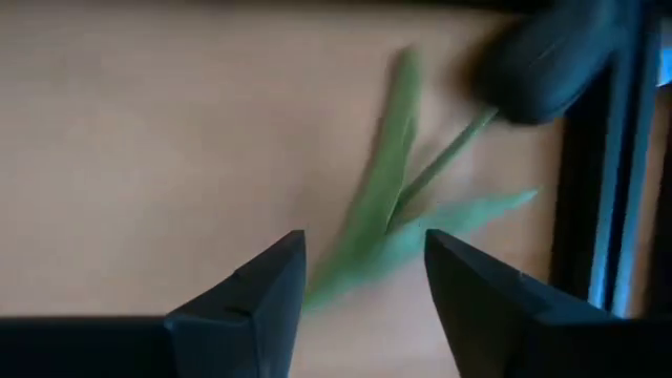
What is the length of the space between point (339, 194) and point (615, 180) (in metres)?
0.109

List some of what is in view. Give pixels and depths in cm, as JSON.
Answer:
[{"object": "loose dark flower", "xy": [538, 71], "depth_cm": 11.9}]

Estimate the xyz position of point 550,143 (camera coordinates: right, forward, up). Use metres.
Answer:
(0.091, 0.142, 0.018)

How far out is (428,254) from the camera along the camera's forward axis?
11.0 cm

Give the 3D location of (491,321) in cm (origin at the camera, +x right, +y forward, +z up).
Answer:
(3.4, 7.3, -2.9)

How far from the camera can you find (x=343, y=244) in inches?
5.47

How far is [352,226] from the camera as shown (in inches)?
5.40

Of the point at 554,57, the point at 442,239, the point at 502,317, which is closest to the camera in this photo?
the point at 502,317

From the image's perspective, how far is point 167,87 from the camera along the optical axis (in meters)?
0.120

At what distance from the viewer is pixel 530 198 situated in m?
0.148

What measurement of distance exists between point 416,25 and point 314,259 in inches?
3.89

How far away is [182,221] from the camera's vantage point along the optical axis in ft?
0.425

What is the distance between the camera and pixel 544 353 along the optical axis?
5.8 cm

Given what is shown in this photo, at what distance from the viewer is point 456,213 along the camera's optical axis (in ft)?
0.472

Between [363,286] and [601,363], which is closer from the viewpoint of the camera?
[601,363]

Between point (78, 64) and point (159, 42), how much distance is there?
2.8cm

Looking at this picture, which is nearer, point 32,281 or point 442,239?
point 442,239

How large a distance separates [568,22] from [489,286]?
0.101 m
